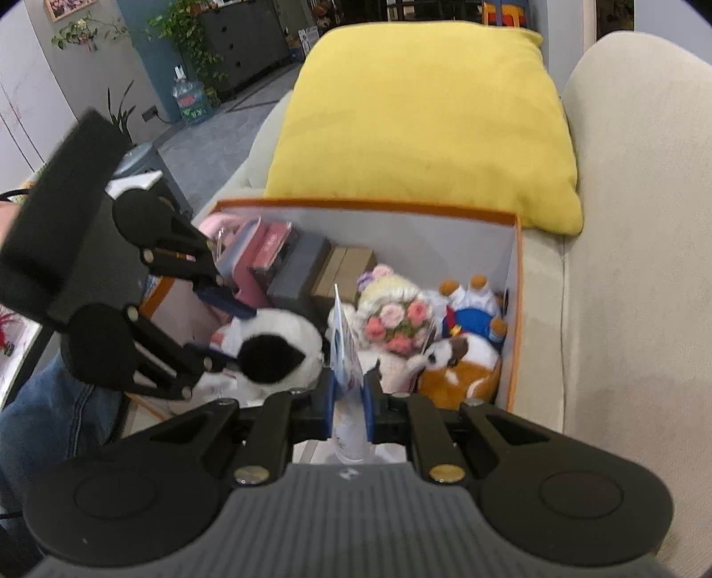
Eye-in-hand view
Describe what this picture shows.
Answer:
A gripper is held over an open box of plush toys and small cases on a beige sofa, with another gripper reaching in from the left and a yellow cushion behind the box.
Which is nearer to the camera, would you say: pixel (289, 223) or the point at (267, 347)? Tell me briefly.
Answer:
The point at (267, 347), it seems.
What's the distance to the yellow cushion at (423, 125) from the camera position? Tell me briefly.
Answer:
The camera is 34.7 centimeters from the yellow cushion at (423, 125).
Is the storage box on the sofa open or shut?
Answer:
The storage box is open at the top.
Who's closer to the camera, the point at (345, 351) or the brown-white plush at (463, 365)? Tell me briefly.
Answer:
Looks like the point at (345, 351).
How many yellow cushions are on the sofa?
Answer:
There is one yellow cushion.
